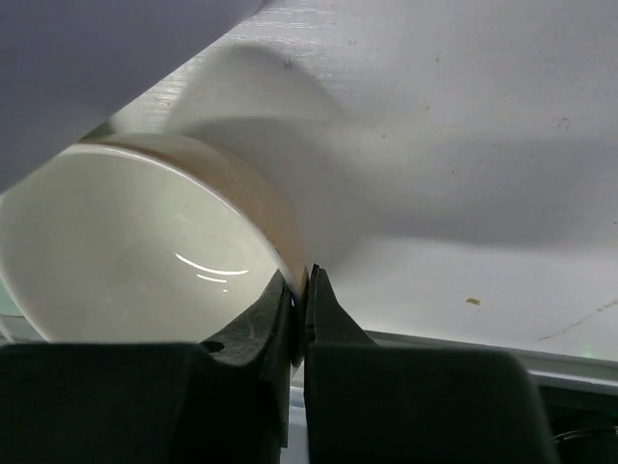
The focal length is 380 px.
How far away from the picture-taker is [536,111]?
0.432 ft

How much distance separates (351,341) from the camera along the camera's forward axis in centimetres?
7.9

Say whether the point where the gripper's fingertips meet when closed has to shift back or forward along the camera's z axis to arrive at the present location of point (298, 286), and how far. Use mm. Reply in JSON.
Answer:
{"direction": "back", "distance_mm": 30}

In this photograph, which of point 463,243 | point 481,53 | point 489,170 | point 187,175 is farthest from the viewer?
point 463,243

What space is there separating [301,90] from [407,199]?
0.062 m

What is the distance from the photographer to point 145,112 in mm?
161

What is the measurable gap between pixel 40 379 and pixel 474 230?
160 millimetres

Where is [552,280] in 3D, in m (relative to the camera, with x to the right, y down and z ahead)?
(0.106, 0.023, 0.169)

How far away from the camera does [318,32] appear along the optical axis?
13.1cm

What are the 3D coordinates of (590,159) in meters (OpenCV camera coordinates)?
(0.100, -0.026, 0.137)

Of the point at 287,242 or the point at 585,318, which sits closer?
the point at 287,242

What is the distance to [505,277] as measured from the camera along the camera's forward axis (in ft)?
0.568

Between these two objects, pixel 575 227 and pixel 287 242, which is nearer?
pixel 287 242

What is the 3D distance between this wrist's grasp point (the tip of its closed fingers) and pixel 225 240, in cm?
5.2

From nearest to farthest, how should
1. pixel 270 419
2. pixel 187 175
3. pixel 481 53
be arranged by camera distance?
pixel 270 419
pixel 187 175
pixel 481 53

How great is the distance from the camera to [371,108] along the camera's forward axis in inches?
5.60

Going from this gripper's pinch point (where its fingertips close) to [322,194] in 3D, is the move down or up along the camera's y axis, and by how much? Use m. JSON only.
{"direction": "up", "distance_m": 0.034}

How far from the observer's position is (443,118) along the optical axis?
13.9 cm

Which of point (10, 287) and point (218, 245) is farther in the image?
point (218, 245)

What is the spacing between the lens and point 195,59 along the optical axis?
0.475 feet

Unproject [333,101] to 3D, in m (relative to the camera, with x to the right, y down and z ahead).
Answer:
(0.006, -0.049, 0.144)

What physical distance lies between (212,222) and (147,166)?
38 mm

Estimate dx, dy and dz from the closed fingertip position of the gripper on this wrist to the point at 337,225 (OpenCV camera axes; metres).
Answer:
(0.015, -0.020, 0.026)

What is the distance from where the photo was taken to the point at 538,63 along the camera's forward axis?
0.405 ft

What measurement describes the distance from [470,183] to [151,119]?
13.6 centimetres

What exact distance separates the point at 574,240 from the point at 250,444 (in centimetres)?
15.4
